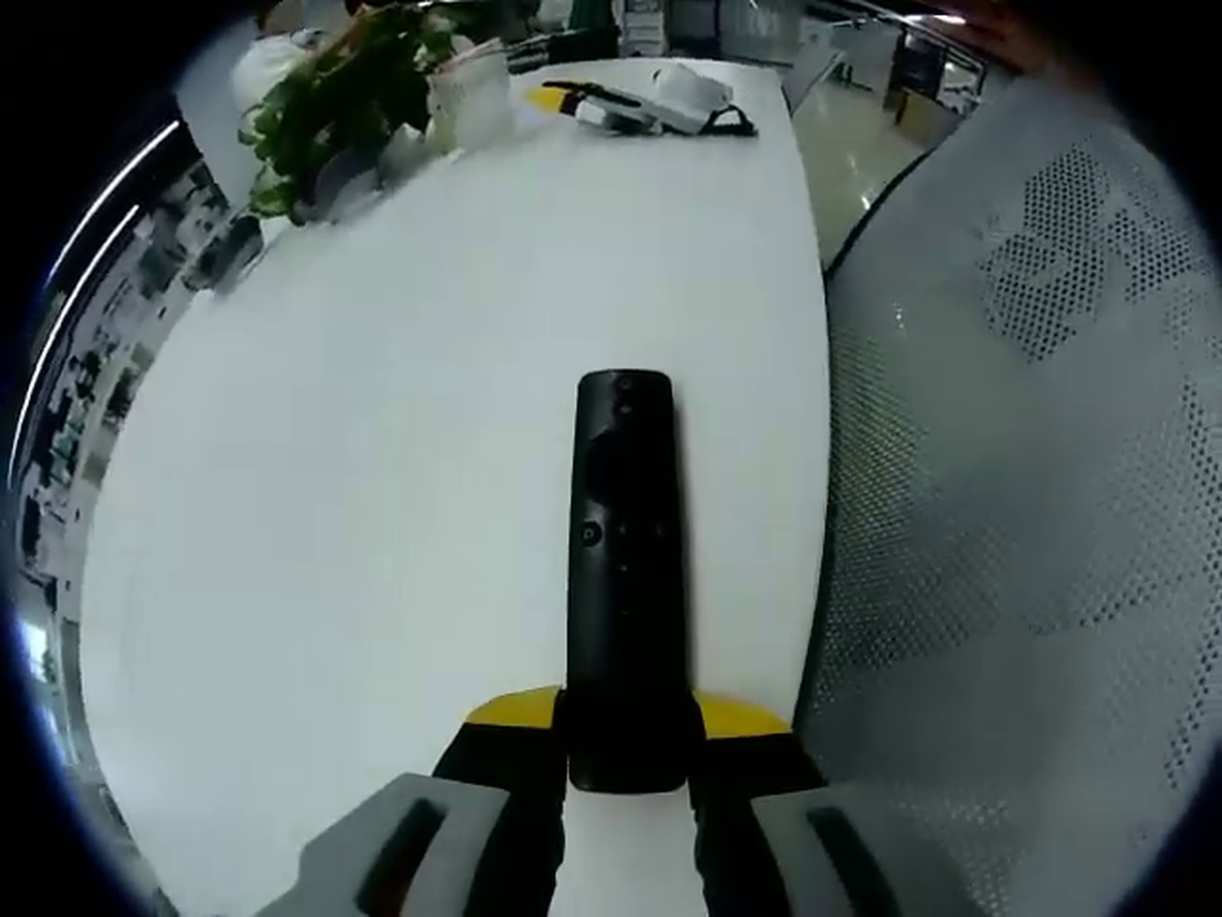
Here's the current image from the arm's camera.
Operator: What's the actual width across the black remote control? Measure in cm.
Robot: The black remote control has a width of 3.3 centimeters.
